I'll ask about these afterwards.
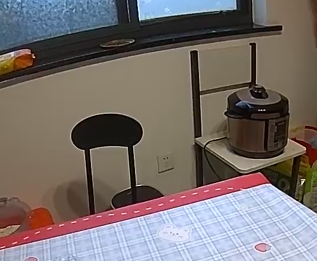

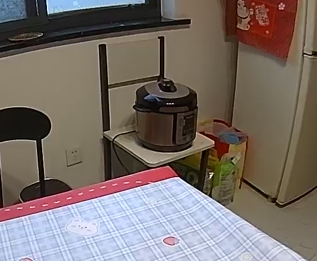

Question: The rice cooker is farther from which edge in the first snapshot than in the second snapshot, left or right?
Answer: Left

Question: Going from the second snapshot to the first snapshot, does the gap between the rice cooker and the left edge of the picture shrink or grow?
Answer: Grow

